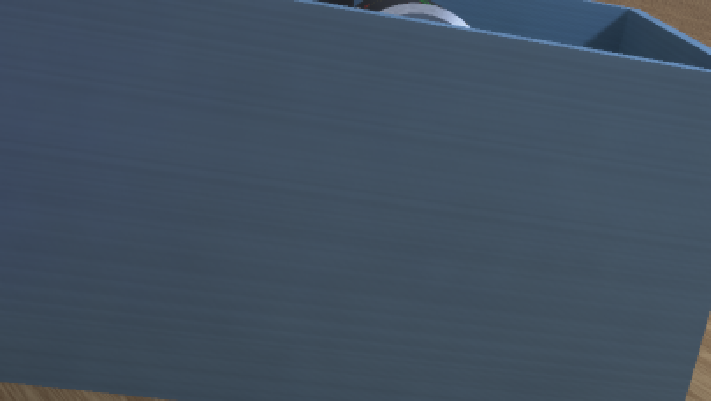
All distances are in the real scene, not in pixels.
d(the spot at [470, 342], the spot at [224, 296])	0.103 m
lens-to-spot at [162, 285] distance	0.438 m
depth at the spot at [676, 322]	0.450 m
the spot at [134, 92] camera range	0.414 m
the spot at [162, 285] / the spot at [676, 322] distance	0.214 m
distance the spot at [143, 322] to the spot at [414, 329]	0.109 m
